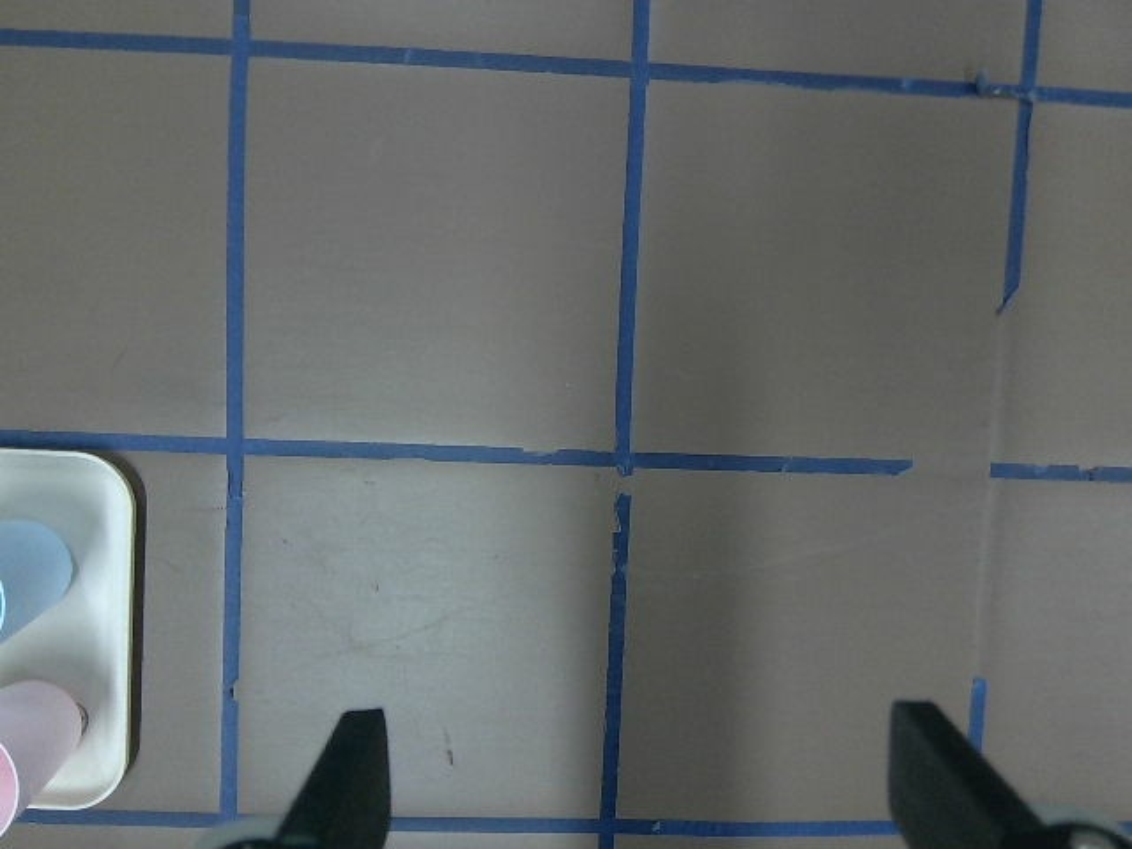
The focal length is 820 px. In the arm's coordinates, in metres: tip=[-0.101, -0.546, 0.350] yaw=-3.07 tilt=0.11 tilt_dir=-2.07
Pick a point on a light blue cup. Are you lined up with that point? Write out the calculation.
Light blue cup: at (38, 566)
Where the gripper would land: (563, 506)
Error right in the image ≈ -0.298 m
Error up in the image ≈ -0.021 m
Image right, in the arm's axes = (cos(yaw), sin(yaw)) = (cos(-3.07), sin(-3.07)) = (-0.997, -0.072)
Image up, in the arm's axes = (-sin(yaw), cos(yaw)) = (0.072, -0.997)
Move = error right · image right + error up · image up = -0.298 · (-0.997, -0.072) + (-0.021) · (0.072, -0.997) = (0.296, 0.042) m
New position = tip + move = (-0.101, -0.546) + (0.296, 0.042) = (0.195, -0.504) m
Distance to move = √(0.296² + 0.042²) = 0.299 m
Lined up (within 0.02 m)? 0.299 ≥ 0.02, so no
